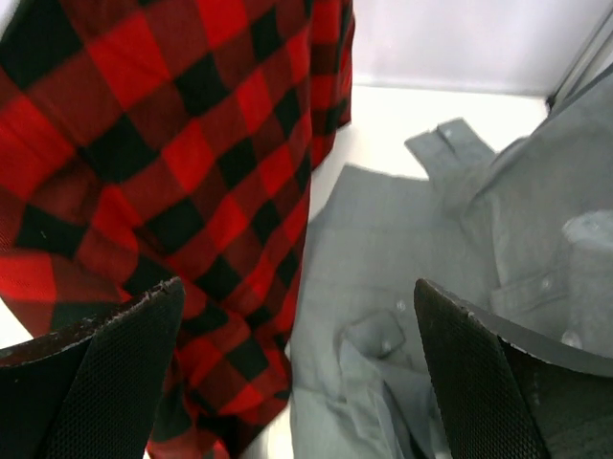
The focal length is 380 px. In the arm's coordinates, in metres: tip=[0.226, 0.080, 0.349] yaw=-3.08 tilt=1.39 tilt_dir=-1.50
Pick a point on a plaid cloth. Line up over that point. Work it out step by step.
Plaid cloth: pixel (169, 124)
Going straight down, the gripper lands at: (316, 391)
Gap right in the image ≈ -0.089 m
Gap up in the image ≈ 0.130 m
Image right, in the arm's axes = (cos(yaw), sin(yaw)) = (cos(-3.08), sin(-3.08)) = (-0.998, -0.062)
Image up, in the arm's axes = (-sin(yaw), cos(yaw)) = (0.062, -0.998)
Move = gap right × image right + gap up × image up = -0.089 × (-0.998, -0.062) + 0.130 × (0.062, -0.998) = (0.097, -0.124) m
New position = tip + move = (0.226, 0.080) + (0.097, -0.124) = (0.323, -0.044) m
Length of the move = √(0.097² + (-0.124)²) = 0.157 m
Already lined up (within 0.02 m)? 0.157 ≥ 0.02, so no
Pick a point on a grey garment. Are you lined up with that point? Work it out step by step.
Grey garment: pixel (477, 229)
Going straight down, the gripper lands at: (316, 391)
Gap right in the image ≈ 0.202 m
Gap up in the image ≈ 0.175 m
Image right, in the arm's axes = (cos(yaw), sin(yaw)) = (cos(-3.08), sin(-3.08)) = (-0.998, -0.062)
Image up, in the arm's axes = (-sin(yaw), cos(yaw)) = (0.062, -0.998)
Move = gap right × image right + gap up × image up = 0.202 × (-0.998, -0.062) + 0.175 × (0.062, -0.998) = (-0.191, -0.187) m
New position = tip + move = (0.226, 0.080) + (-0.191, -0.187) = (0.035, -0.107) m
Length of the move = √((-0.191)² + (-0.187)²) = 0.267 m
Lined up (within 0.02 m)? 0.267 ≥ 0.02, so no
